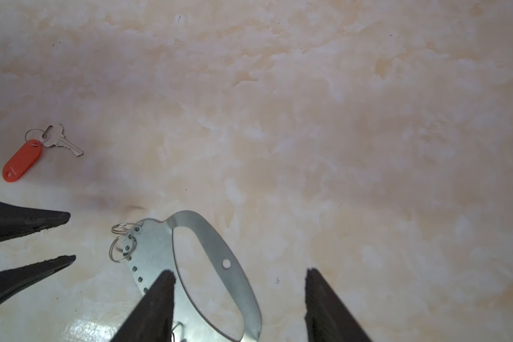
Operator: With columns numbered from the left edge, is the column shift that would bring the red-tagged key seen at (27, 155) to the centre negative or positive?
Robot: positive
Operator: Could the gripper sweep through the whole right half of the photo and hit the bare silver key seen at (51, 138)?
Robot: no
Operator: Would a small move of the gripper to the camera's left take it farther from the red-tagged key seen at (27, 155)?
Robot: no
